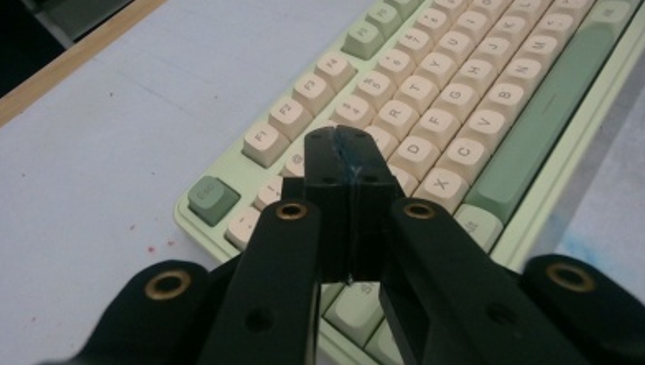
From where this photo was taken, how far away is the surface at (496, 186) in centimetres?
14.4

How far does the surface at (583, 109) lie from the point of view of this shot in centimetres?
16.2

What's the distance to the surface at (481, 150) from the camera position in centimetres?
15.2

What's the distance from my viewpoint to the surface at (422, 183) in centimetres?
15.2

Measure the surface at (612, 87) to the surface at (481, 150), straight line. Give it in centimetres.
7.5

